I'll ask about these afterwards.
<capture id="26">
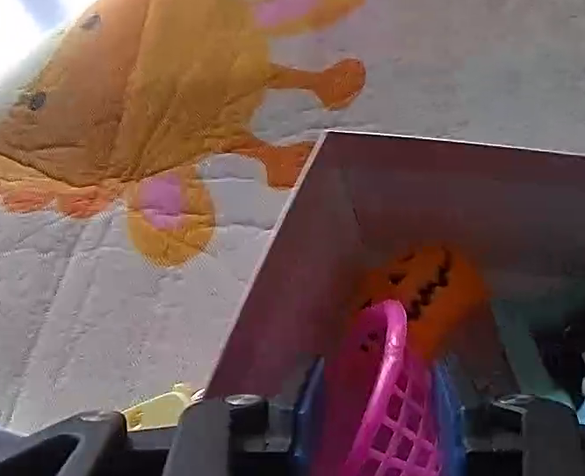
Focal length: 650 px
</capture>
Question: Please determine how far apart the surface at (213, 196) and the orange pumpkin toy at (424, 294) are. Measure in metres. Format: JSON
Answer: {"estimate_m": 0.130}

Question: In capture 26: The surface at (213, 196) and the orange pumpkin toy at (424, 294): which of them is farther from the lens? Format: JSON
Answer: {"estimate": "surface at (213, 196)"}

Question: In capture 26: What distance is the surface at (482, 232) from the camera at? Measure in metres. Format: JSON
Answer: {"estimate_m": 0.208}

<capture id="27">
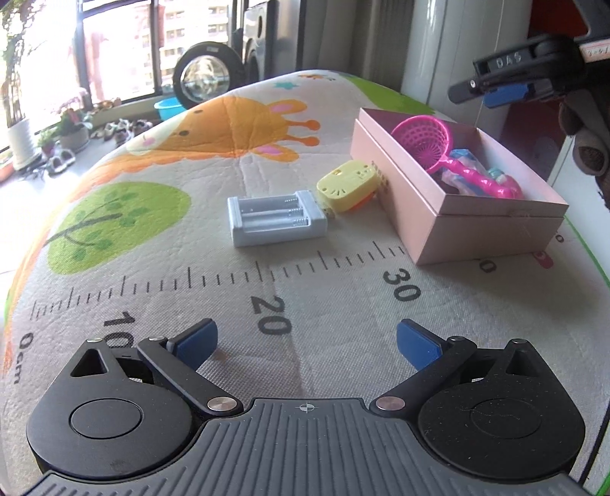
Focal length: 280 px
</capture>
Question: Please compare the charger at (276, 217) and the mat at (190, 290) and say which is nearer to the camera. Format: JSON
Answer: {"estimate": "mat"}

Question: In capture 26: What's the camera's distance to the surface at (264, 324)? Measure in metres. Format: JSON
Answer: {"estimate_m": 0.183}

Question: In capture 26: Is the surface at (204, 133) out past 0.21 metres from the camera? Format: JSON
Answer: {"estimate": true}

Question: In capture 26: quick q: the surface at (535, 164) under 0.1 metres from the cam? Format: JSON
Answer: {"estimate": false}

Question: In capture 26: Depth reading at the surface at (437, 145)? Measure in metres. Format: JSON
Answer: {"estimate_m": 0.189}

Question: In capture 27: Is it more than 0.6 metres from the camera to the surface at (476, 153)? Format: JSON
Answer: {"estimate": false}

